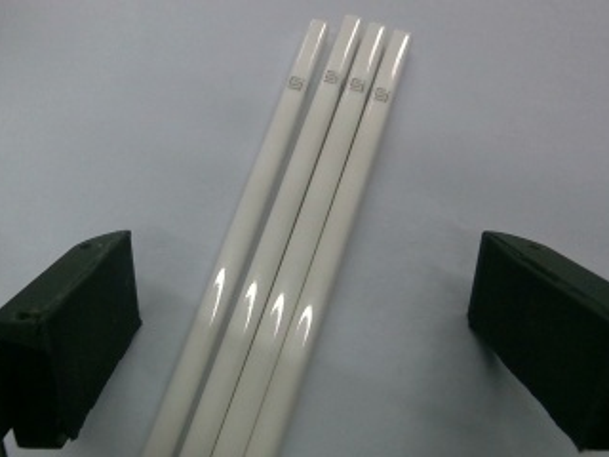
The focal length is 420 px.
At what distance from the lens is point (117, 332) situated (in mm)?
75

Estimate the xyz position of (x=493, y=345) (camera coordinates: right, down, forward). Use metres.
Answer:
(0.039, 0.025, 0.090)

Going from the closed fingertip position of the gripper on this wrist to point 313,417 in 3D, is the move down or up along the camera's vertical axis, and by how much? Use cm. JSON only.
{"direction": "down", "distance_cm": 3.5}

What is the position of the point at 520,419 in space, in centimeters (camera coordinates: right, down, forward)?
(4.8, 4.2, 9.6)

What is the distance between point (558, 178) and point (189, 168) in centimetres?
10.8

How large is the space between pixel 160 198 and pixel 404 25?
108 millimetres

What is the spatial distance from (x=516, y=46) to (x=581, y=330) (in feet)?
0.398

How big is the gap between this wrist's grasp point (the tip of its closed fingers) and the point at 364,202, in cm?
2.3

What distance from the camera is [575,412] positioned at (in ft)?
0.224

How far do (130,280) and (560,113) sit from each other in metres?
0.139

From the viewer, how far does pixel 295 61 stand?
133 millimetres

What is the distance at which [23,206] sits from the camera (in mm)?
109

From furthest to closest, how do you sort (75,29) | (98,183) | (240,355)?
(75,29), (98,183), (240,355)

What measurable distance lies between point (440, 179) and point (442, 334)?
0.045 meters

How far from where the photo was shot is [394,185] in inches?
4.78

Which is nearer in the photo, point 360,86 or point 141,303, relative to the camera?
point 141,303

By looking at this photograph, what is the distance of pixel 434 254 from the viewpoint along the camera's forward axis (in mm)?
113

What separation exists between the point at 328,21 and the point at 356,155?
0.214ft

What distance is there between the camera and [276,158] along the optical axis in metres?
0.116

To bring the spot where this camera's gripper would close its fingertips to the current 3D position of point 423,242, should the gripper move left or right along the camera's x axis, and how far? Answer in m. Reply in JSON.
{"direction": "right", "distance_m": 0.033}

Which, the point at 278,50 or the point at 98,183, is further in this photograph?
the point at 278,50

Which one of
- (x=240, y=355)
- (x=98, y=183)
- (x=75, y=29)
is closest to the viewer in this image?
(x=240, y=355)

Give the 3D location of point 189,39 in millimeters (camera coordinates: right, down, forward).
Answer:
(-41, -67, 143)

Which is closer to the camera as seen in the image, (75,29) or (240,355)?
(240,355)

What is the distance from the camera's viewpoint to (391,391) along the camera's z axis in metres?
0.096

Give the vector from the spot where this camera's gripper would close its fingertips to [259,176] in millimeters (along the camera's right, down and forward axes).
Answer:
(-11, -21, 1)

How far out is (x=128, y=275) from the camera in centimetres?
8.1
